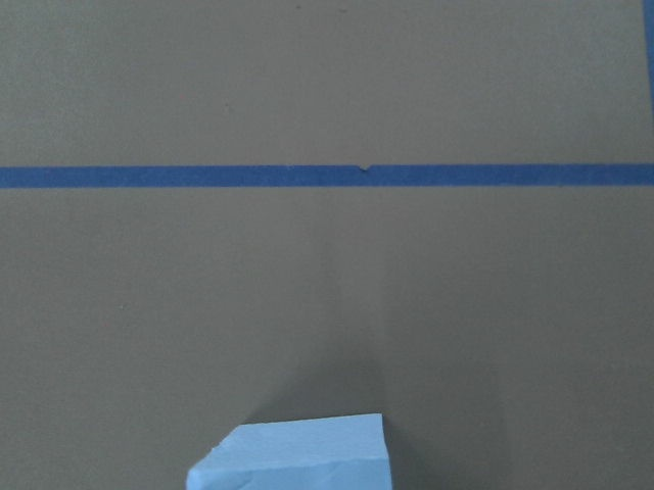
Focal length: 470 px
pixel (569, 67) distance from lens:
209 millimetres
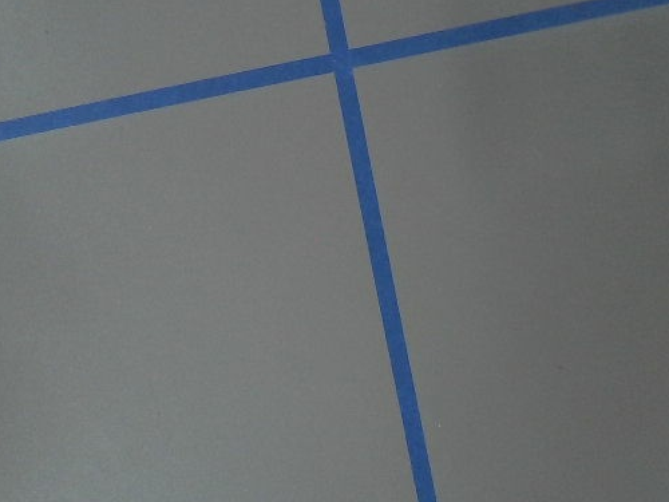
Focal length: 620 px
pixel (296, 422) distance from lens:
337 millimetres
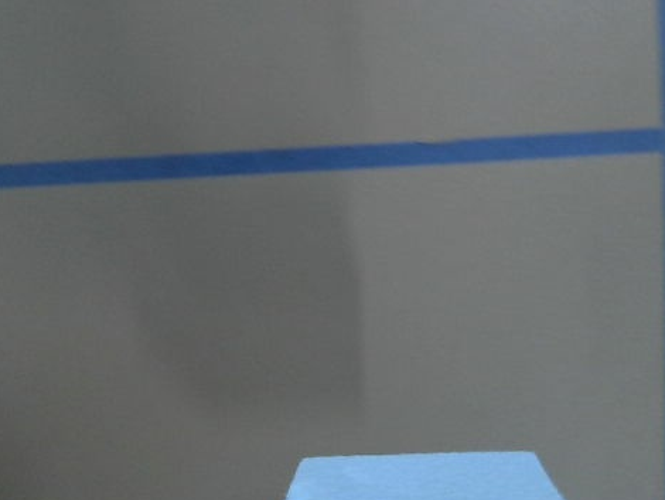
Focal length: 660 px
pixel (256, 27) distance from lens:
269 millimetres
